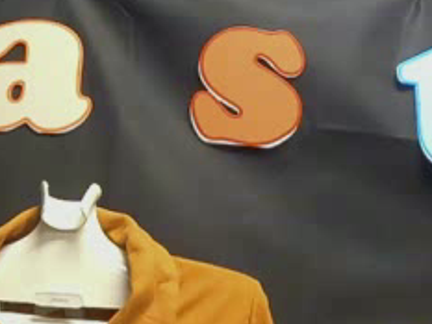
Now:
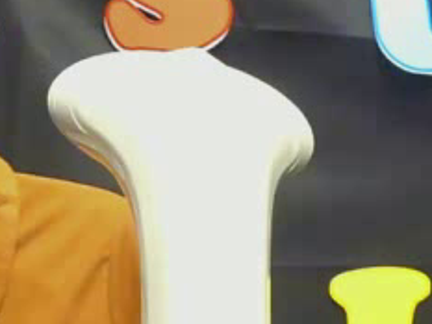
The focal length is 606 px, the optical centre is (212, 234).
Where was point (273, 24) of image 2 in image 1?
[334, 124]
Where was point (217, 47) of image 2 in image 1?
[286, 142]
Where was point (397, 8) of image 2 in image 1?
out of view
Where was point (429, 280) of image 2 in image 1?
out of view
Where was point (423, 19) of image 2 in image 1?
out of view
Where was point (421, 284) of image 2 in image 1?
out of view
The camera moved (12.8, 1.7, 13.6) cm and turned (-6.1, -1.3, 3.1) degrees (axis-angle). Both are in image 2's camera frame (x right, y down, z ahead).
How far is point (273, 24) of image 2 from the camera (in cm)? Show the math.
Same point in image 1: (334, 124)
Lens distortion: too large to triangulate
Depth by eye ≈ 86.8 cm
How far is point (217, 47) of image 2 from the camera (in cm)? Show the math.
Same point in image 1: (286, 142)
Lens distortion: too large to triangulate
Depth by eye ≈ 86.3 cm
